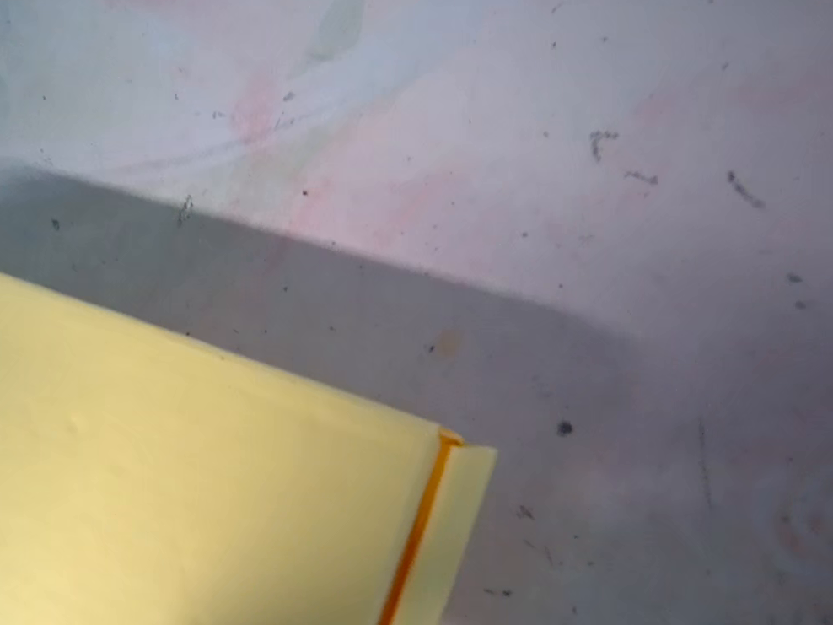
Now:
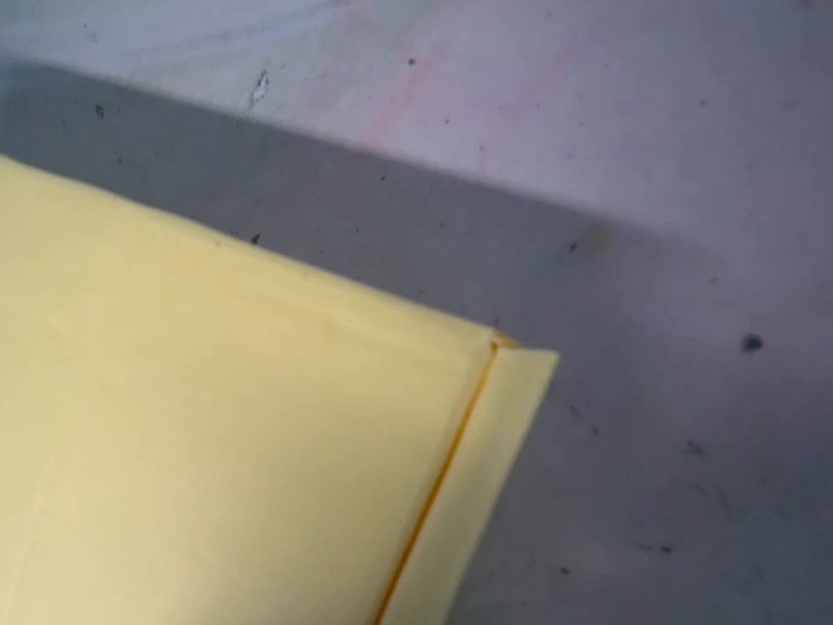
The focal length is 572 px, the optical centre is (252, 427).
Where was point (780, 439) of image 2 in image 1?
[587, 503]
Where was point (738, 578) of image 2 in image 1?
[559, 615]
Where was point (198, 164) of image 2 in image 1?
[138, 271]
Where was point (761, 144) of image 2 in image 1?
[568, 269]
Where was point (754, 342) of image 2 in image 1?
[566, 427]
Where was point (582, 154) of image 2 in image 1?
[436, 273]
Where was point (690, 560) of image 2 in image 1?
[524, 601]
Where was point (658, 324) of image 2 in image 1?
[496, 411]
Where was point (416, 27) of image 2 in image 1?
[308, 164]
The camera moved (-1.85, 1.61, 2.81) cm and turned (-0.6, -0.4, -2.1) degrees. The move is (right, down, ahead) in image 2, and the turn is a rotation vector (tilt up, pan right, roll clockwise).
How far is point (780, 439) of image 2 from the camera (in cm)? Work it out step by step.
Same point in image 1: (587, 503)
Lens distortion: small
With the camera's turn undone = (587, 503) rotated by (0.6, 0.4, 2.1) degrees = (589, 510)
Parallax in x = 589 − 780 = -191 px
Pixels from centre = 589 − 252 = 337 px
Depth = (focal length × move right − pixels from centre × move ahead) / parallax = (572 × (-1.85) − 337 × 2.81) / (-191) = (-1058.2 − 946.97) / (-191) = -2005.17 / (-191) = 10.5 cm
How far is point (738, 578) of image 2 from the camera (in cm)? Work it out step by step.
Same point in image 1: (559, 615)
Lens distortion: small, but non-square pixels can throw off triangulation
Depth ≈ 10.5 cm
